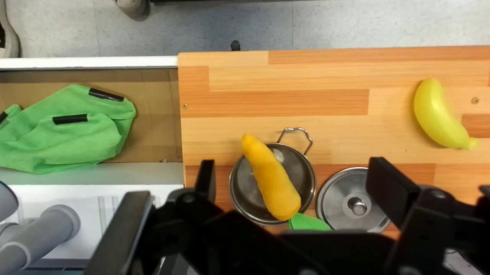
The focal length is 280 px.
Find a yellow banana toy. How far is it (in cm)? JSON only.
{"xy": [445, 129], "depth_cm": 31.5}
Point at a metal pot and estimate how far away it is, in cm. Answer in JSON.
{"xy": [247, 199], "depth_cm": 34.8}
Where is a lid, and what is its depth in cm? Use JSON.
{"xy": [347, 209], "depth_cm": 35.4}
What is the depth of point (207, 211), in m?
0.100
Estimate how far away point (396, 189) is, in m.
0.122
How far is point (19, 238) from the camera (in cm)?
30.1
